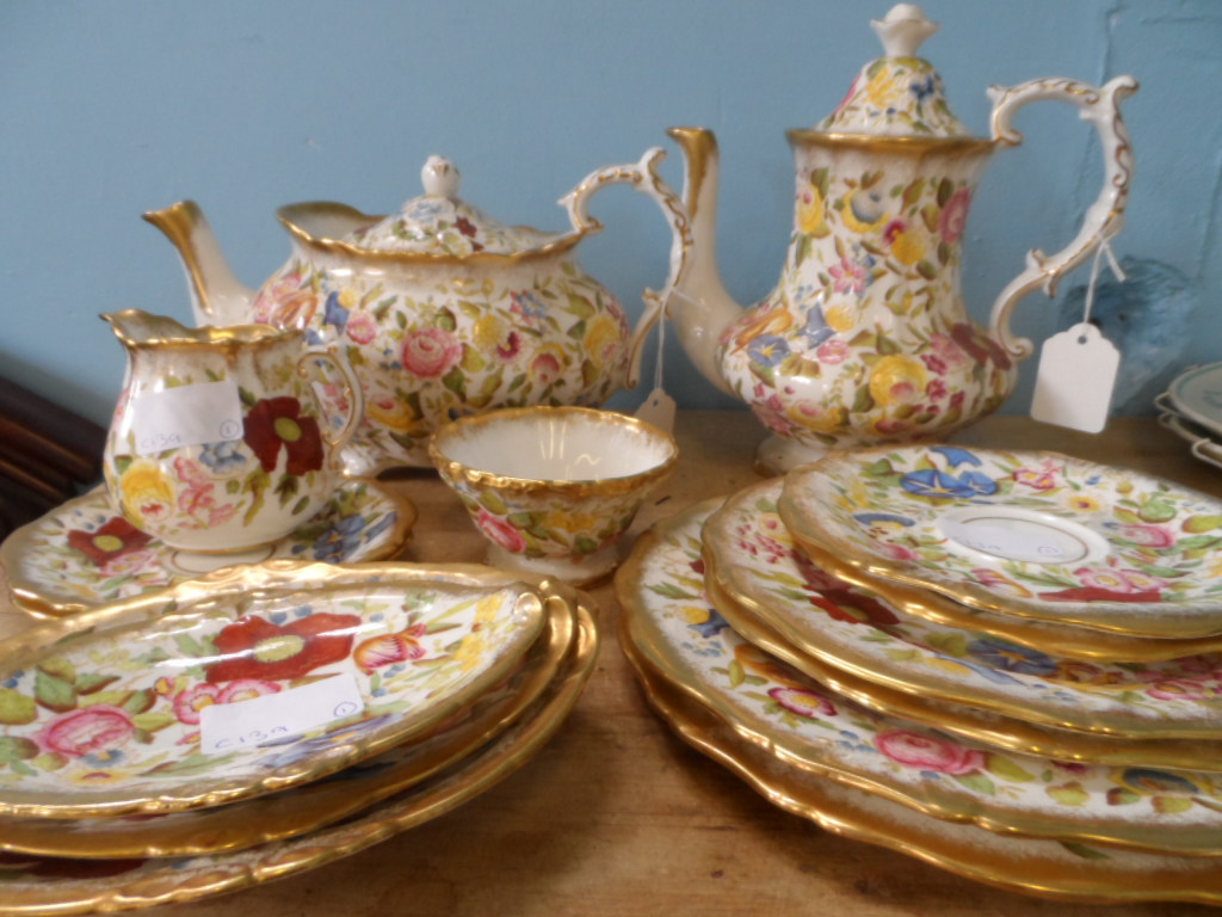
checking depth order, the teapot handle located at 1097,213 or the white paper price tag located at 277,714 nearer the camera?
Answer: white paper price tag
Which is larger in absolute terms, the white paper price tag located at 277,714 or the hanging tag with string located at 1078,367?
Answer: hanging tag with string
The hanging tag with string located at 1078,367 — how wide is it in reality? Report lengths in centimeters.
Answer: 3.8
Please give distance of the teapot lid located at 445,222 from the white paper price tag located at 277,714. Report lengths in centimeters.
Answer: 25.2
